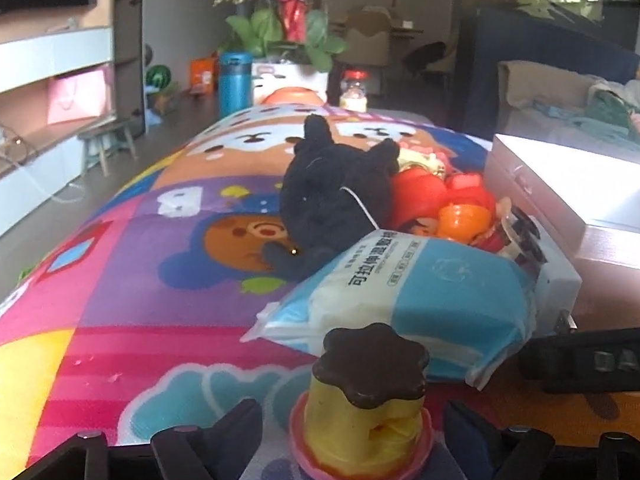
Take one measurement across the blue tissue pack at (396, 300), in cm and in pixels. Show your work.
Actual span ≈ 10.4 cm
Edges: (304, 281), (533, 330)
Span in pixels = √((533 - 304)² + (330 - 281)²) = 234 px
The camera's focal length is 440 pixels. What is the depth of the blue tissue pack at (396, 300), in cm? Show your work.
Distance = focal length × actual span / span in pixels = 440 × 10.4 / 234 = 19.6 cm
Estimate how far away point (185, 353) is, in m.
0.196
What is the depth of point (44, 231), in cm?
137.4
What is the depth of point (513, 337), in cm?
17.4
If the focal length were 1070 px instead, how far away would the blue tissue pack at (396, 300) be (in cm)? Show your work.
Distance = focal length × actual span / span in pixels = 1070 × 10.4 / 234 = 47.6 cm
